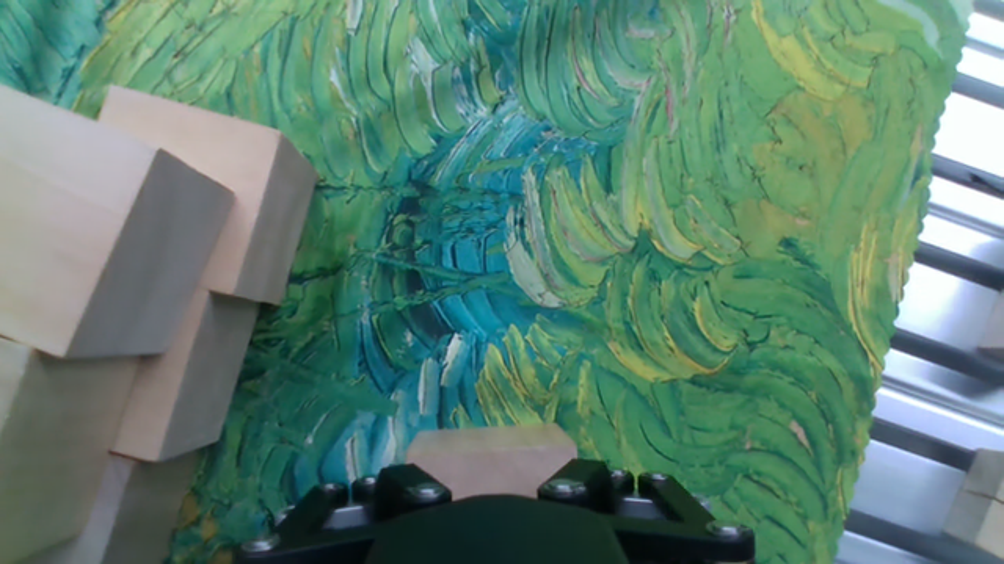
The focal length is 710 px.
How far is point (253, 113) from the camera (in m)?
0.299
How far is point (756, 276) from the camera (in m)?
0.303
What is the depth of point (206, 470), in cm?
28.3
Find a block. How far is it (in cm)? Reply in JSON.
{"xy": [113, 216], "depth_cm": 17.8}
